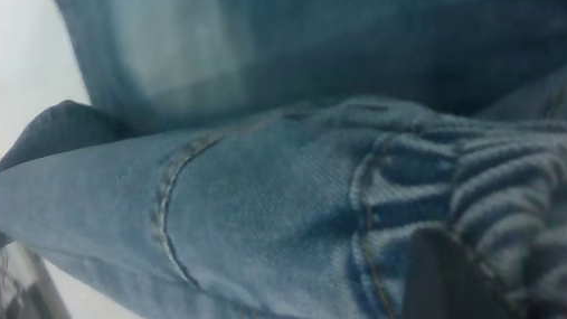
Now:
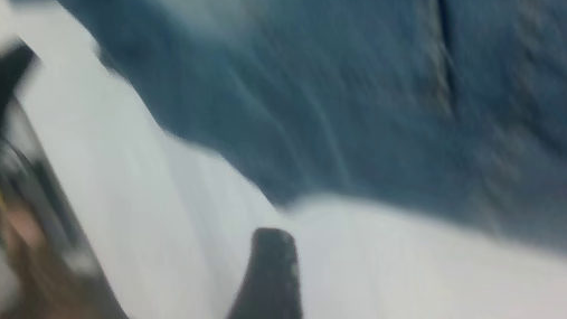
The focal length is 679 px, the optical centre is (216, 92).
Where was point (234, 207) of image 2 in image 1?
hidden
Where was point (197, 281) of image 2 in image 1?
out of view
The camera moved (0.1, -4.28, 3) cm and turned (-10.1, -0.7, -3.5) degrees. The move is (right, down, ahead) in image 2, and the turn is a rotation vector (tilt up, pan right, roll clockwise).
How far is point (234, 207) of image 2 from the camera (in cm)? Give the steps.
Same point in image 1: hidden, so can't triangulate
Estimated depth ≈ 47.2 cm
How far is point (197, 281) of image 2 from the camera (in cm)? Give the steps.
Same point in image 1: out of view, so can't triangulate
Estimated depth ≈ 61.2 cm
